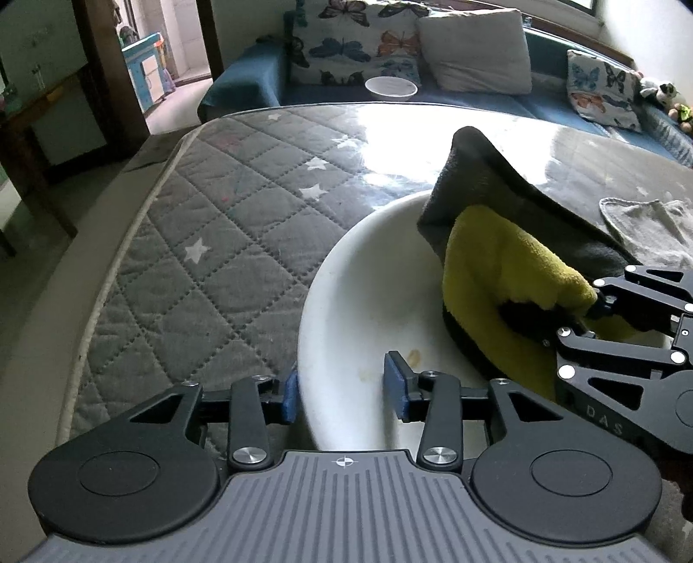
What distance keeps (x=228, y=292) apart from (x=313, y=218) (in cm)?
8.7

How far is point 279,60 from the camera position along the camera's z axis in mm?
1039

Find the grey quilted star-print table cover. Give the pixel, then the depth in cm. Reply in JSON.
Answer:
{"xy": [225, 243], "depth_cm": 23.4}

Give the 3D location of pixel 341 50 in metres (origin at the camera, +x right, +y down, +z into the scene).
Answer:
(-0.018, -1.000, 1.117)

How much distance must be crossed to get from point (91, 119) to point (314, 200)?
2249 mm

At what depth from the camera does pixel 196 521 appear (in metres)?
0.04

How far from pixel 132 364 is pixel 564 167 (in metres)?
0.45

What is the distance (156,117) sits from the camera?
2.05 metres

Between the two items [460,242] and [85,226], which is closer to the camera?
[460,242]

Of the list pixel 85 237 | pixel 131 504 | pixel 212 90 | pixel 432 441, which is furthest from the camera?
pixel 85 237

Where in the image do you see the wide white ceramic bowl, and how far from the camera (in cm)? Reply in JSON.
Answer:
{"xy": [360, 303], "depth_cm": 15.8}

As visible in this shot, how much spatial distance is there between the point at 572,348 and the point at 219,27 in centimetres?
190.6

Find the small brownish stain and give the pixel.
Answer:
(415,356)

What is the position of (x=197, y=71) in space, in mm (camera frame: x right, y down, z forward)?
(-1549, -2239, 2576)

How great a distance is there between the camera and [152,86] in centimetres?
208.5

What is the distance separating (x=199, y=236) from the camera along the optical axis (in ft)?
0.79

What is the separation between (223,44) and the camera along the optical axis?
1.27 meters

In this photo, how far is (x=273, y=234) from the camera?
0.775 ft

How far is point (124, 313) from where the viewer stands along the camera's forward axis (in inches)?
7.84

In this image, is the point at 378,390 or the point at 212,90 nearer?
the point at 378,390
